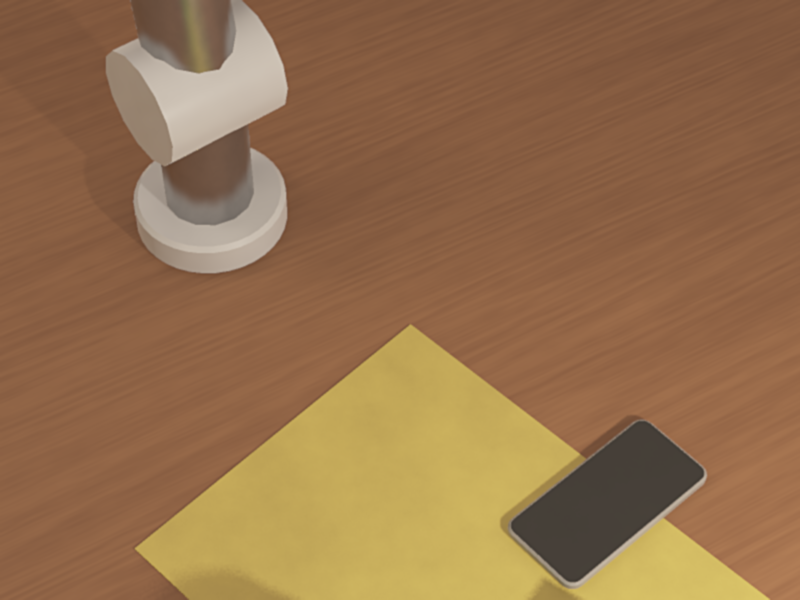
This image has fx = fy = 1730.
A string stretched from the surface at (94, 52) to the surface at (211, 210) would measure 0.29 m.
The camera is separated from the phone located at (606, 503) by 1.37 m.
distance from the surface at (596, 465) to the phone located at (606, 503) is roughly 0.04 m
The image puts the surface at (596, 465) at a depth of 1.39 m.
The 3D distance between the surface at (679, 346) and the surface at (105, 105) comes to 0.59 m.
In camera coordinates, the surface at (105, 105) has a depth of 1.66 m.
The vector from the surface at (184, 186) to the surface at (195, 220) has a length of 0.04 m.
